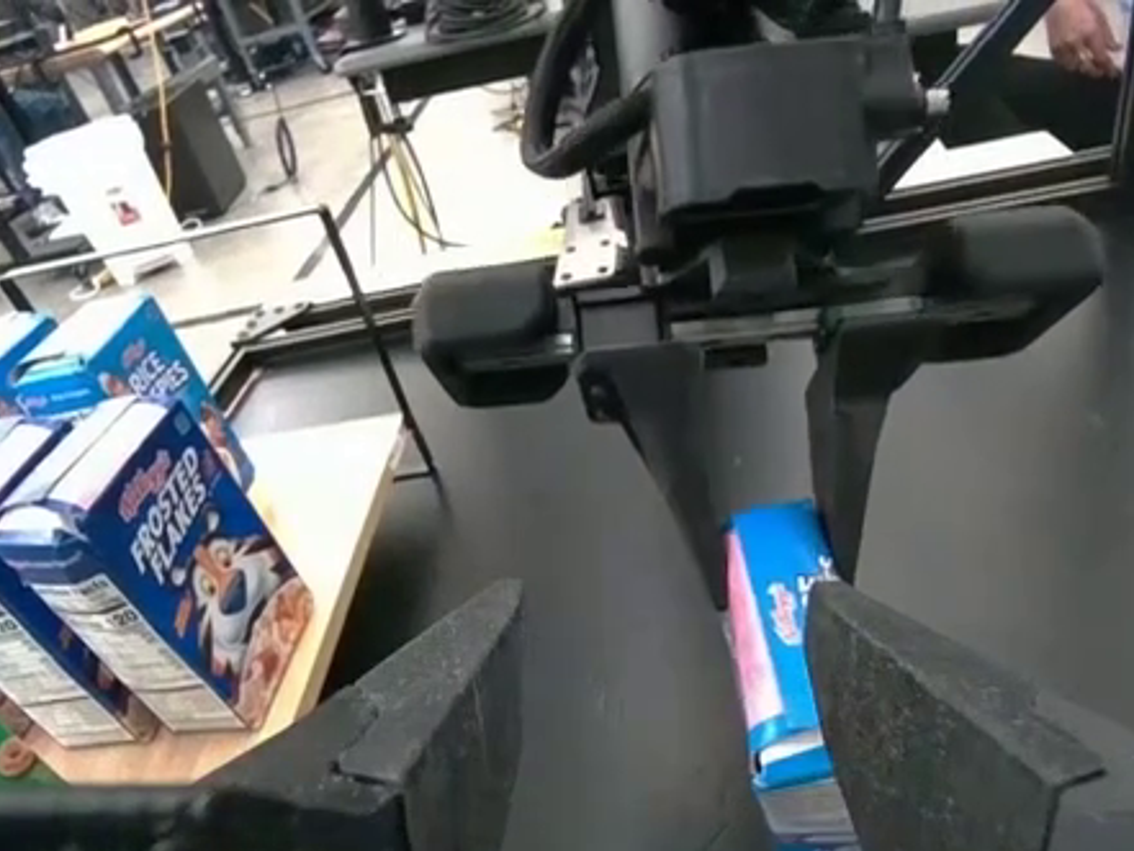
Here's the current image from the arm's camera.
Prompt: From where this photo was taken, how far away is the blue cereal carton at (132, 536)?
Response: About 0.283 m from the camera.

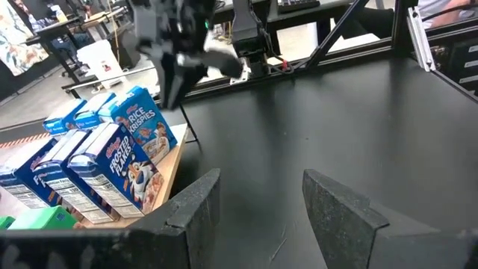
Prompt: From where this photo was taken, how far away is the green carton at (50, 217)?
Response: About 0.210 m from the camera.

